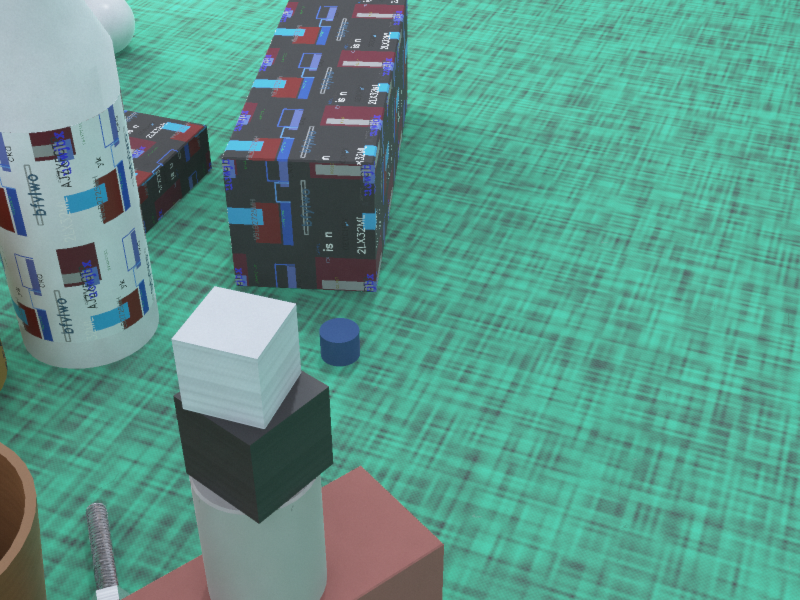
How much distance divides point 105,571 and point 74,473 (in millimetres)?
64

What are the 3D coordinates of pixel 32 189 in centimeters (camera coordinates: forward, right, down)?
(43.8, -14.6, -4.4)

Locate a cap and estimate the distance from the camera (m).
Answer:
[339, 342], 0.487 m

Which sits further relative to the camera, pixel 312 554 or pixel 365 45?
pixel 365 45

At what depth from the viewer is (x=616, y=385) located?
1.589 ft

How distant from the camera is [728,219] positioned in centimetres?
59.1

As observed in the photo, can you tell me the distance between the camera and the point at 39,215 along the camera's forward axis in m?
0.45

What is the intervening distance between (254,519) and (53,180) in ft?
0.66

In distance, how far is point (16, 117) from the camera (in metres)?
0.42

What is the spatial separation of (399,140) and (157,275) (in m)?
0.17

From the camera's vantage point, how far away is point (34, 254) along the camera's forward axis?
1.502 ft

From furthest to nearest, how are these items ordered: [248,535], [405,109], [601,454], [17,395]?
[405,109] → [17,395] → [601,454] → [248,535]

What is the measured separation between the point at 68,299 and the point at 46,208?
0.151 ft

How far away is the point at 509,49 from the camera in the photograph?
2.514 feet

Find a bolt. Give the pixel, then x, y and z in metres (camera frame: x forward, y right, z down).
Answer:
[103,554], at (0.398, -0.107, 0.092)

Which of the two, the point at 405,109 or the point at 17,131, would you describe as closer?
the point at 17,131

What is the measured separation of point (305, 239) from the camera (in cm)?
52.4

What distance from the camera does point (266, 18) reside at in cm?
81.1

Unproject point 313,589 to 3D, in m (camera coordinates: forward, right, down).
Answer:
(0.332, -0.026, 0.087)
